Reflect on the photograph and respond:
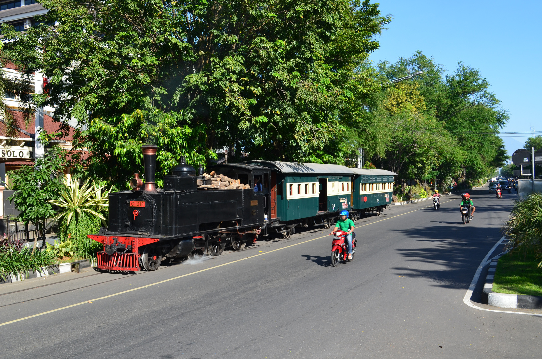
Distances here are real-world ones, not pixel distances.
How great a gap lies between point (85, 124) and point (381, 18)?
21.5 meters

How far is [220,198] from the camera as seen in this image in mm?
13320

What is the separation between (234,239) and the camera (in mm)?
14625

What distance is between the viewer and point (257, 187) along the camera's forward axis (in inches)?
634

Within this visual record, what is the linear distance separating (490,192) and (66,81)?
64551mm

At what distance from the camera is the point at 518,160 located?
40.5 ft

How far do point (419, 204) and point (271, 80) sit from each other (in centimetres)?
2829

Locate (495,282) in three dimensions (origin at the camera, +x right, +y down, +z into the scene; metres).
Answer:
(4.52, 2.08, 8.47)

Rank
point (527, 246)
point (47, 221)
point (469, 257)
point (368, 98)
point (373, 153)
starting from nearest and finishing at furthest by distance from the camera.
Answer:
point (527, 246)
point (469, 257)
point (47, 221)
point (368, 98)
point (373, 153)

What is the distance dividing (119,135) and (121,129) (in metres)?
0.20

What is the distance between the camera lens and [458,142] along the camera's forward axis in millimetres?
57781

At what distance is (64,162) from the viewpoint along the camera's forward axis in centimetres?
1285

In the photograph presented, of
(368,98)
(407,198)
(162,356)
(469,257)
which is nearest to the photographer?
(162,356)

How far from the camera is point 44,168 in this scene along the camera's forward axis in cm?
1202

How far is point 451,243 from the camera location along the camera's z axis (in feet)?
48.8

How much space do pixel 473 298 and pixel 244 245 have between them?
8691mm

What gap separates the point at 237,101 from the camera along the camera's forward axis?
14875 mm

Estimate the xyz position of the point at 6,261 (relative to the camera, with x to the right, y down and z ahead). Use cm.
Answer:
(-638, 197, 1012)

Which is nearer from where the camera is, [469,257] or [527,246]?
[527,246]

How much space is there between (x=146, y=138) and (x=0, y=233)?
5.10 meters

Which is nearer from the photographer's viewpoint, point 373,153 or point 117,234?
point 117,234

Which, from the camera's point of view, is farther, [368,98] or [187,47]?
[368,98]

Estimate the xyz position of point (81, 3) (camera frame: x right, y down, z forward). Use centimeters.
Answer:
(-722, -672, 1602)
